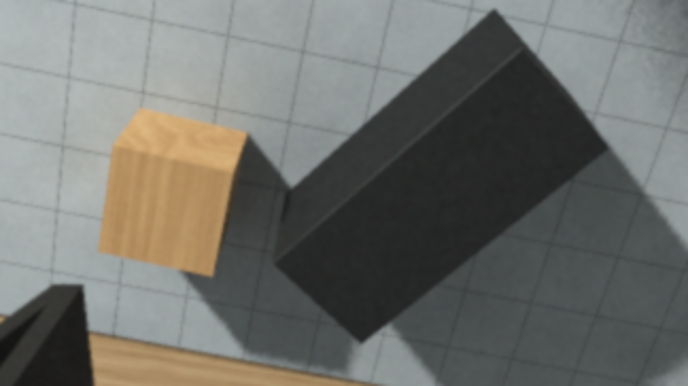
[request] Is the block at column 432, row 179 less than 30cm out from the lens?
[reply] Yes.
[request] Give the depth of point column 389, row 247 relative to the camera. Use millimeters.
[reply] 231mm.
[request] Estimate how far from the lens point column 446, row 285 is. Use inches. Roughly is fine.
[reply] 11in.
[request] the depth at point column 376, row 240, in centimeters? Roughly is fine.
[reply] 23cm.
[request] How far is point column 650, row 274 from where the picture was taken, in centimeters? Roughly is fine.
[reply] 28cm.
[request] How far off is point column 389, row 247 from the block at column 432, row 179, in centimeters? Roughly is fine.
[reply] 2cm.
